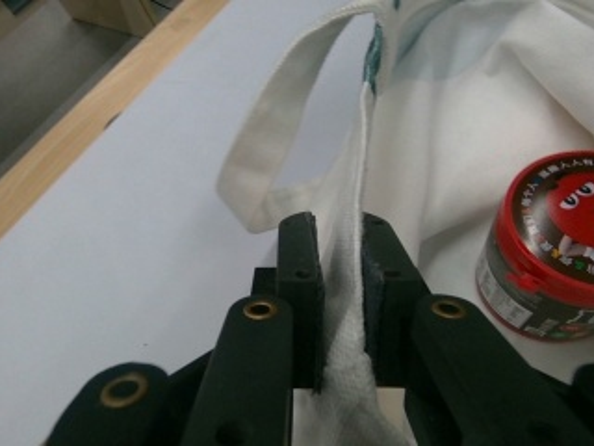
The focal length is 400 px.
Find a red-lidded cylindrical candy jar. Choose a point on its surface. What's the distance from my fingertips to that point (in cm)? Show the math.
Where the fingertips would meet: pixel (324, 249), depth: about 11.4 cm
Red-lidded cylindrical candy jar: pixel (583, 255), depth: about 14.7 cm
Ahead = object depth - fingertip depth = 14.7 - 11.4 = 3.3 cm
Right of the fingertips: about 9.9 cm
Down from the fingertips: about 0.4 cm
Distance = sqrt(ahead^2 + right^2 + down^2) = sqrt(3.3^2 + 9.9^2 + 0.4^2) = 10.4 cm
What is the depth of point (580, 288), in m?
0.145
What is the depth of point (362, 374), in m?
0.080
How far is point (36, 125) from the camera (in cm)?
141.3
